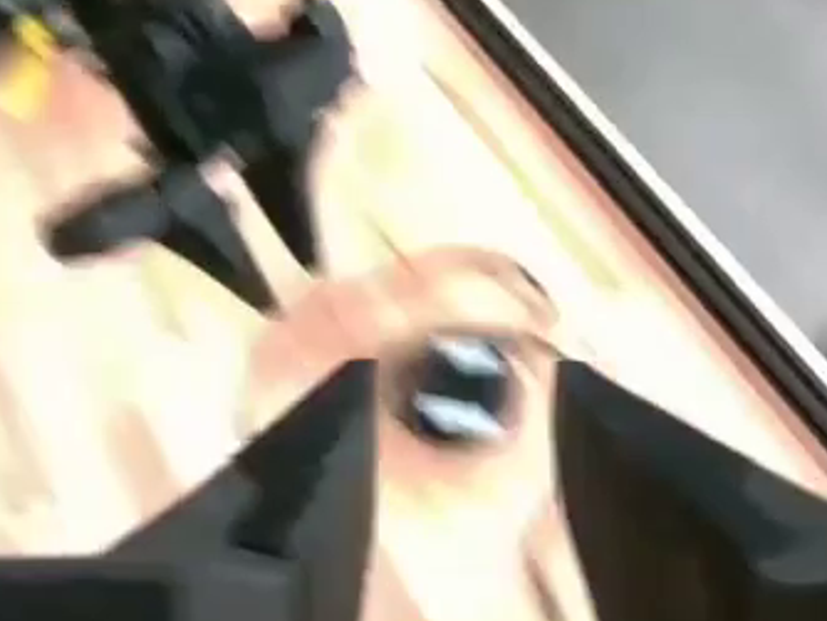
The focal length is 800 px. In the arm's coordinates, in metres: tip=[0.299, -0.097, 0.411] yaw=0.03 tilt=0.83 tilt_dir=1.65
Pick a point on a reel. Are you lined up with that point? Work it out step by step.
Reel: pixel (451, 382)
Where the gripper would land, going straight down: (443, 599)
Error right in the image ≈ 0.008 m
Error up in the image ≈ 0.138 m
Image right, in the arm's axes = (cos(yaw), sin(yaw)) = (cos(0.03), sin(0.03)) = (1.000, 0.030)
Image up, in the arm's axes = (-sin(yaw), cos(yaw)) = (-0.030, 1.000)
Move = error right × image right + error up × image up = 0.008 × (1.000, 0.030) + 0.138 × (-0.030, 1.000) = (0.004, 0.138) m
Goal = tip + move = (0.299, -0.097) + (0.004, 0.138) = (0.303, 0.041) m
Length of the move = √(0.004² + 0.138²) = 0.138 m
Lined up (within 0.02 m)? 0.138 ≥ 0.02, so no
